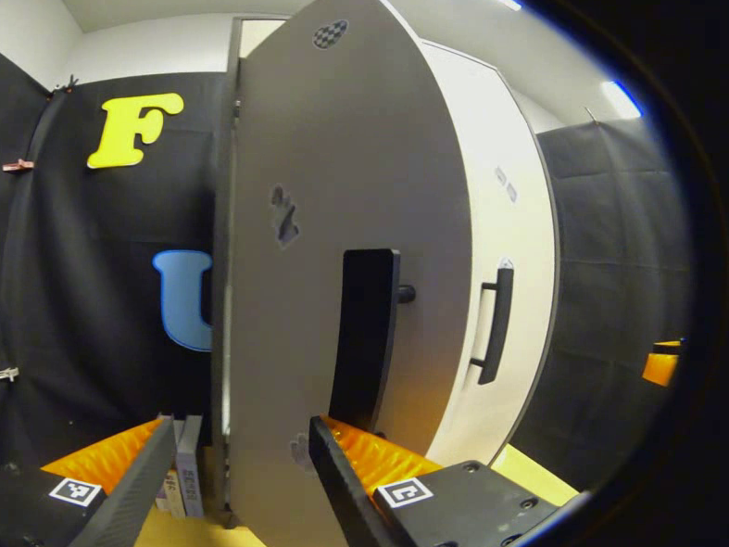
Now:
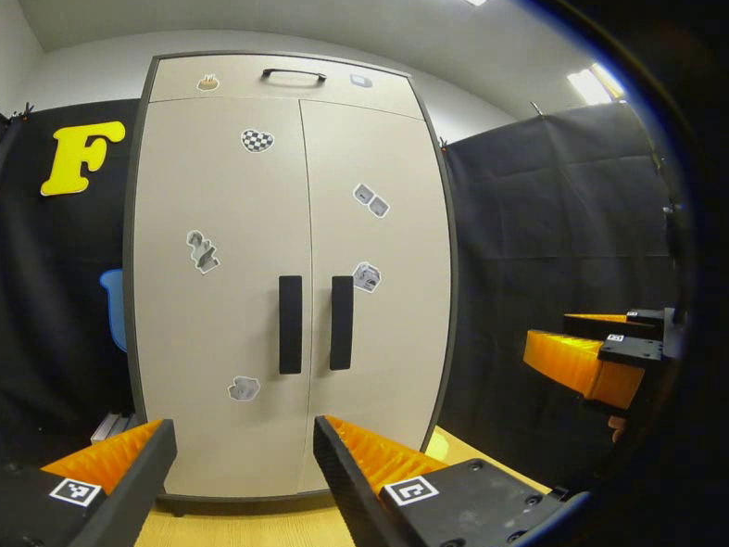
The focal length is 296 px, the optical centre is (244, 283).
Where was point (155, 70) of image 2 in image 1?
[239, 30]
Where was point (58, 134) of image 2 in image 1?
[108, 105]
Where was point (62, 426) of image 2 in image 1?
[101, 425]
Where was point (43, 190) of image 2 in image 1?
[91, 162]
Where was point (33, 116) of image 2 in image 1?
[79, 88]
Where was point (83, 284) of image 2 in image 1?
[133, 265]
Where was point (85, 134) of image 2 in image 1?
[139, 106]
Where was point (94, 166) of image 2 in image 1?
[148, 138]
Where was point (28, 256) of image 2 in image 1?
[71, 234]
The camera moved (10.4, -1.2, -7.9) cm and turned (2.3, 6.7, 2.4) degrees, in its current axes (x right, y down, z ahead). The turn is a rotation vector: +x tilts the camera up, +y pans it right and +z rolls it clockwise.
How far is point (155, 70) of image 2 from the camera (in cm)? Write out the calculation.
In image 1: (239, 30)
Lens distortion: too large to triangulate
Estimated depth ≈ 40.2 cm
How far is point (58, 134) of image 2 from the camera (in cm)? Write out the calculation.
In image 1: (108, 105)
Lens distortion: too large to triangulate
Estimated depth ≈ 79.8 cm
